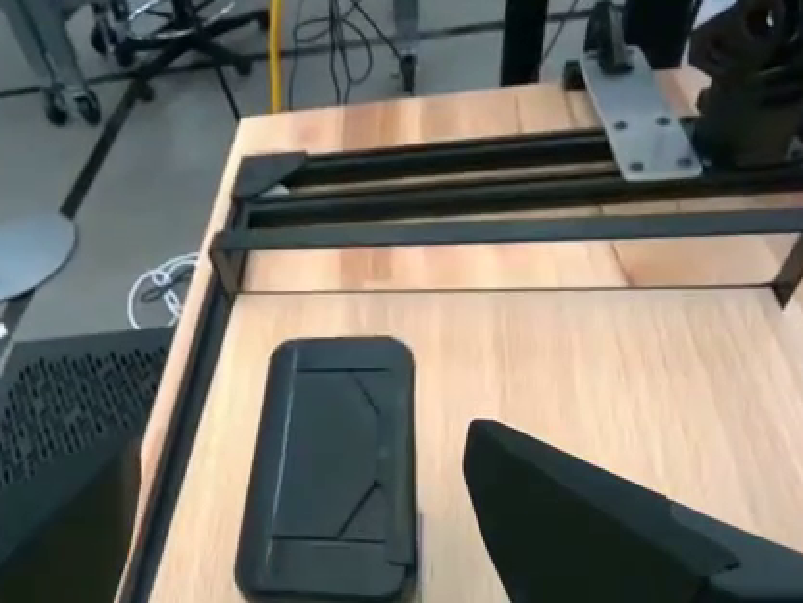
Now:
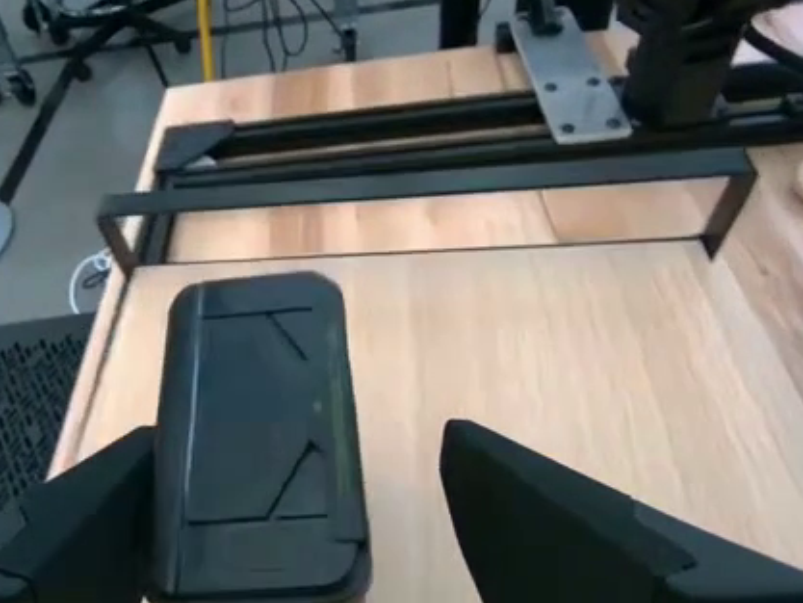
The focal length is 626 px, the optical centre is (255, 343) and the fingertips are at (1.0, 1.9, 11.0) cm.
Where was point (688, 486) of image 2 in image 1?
[756, 515]
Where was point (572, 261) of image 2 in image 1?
[643, 303]
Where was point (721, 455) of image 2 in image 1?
[789, 491]
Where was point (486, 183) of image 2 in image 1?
[555, 232]
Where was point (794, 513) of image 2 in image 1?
out of view
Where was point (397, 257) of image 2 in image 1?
[467, 294]
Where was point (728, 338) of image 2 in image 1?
[800, 383]
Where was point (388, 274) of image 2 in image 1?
[458, 310]
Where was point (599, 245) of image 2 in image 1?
[670, 290]
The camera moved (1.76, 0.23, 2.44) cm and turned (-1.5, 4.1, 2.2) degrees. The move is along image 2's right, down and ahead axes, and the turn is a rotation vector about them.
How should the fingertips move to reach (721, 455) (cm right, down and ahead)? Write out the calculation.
Match in image 1: (789, 491)
Lens distortion: small
With the camera's turn undone = (789, 491) rotated by (1.5, -4.1, -2.2) degrees = (718, 448)
Disparity in y = 448 − 455 = -7 px, too small to triangulate
Depth by eye ≈ 15.7 cm
Right of the camera = (x − centre x) × depth ÷ focal length = (721 − 255) × 15.7 ÷ 626 = 11.7 cm
Down from the camera = (y − centre y) × depth ÷ focal length = (455 − 343) × 15.7 ÷ 626 = 2.8 cm
Offset = (right, down, depth) − fingertips = (11.7, 2.8, 15.7) − (1.0, 1.9, 11.0) = (10.7, 0.9, 4.7) cm
Between the fingers? no
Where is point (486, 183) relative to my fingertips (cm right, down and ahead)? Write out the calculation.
Match in image 1: (555, 232)
Lens distortion: small
With the camera's turn undone = (555, 232) rotated by (1.5, -4.1, -2.2) degrees = (498, 208)
Disparity in y = 208 − 183 = 25 px
Pixels from centre = 208 − 343 = -135 px
Depth = (focal length × move down − pixels from centre × move ahead) ÷ disparity = (626 × 0.23 − (-135) × 2.44) ÷ 25 = (143.98 − (-329.4)) ÷ 25 = 473.38 ÷ 25 = 18.9 cm
Right of the camera = (x − centre x) × depth ÷ focal length = (486 − 255) × 18.9 ÷ 626 = 7.0 cm
Down from the camera = (y − centre y) × depth ÷ focal length = (183 − 343) × 18.9 ÷ 626 = -4.8 cm
Offset = (right, down, depth) − fingertips = (7.0, -4.8, 18.9) − (1.0, 1.9, 11.0) = (6.0, -6.7, 7.9) cm
Between the fingers? no
